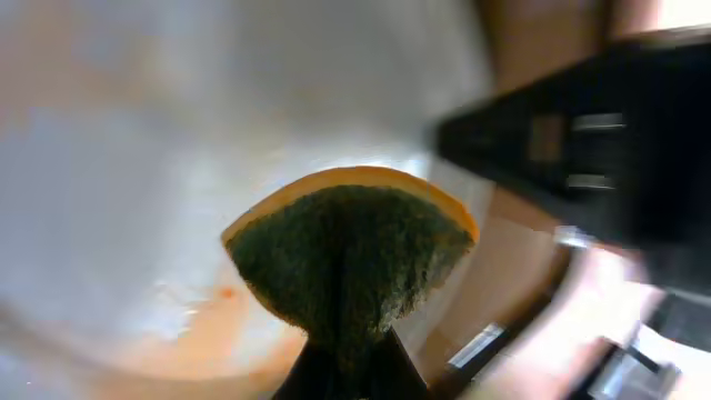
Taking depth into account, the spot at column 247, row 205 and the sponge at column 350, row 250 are 62 millimeters apart.
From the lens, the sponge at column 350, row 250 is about 76 millimeters away.
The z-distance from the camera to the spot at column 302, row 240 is 78 millimeters.
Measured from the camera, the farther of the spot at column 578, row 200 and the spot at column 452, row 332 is the spot at column 452, row 332.
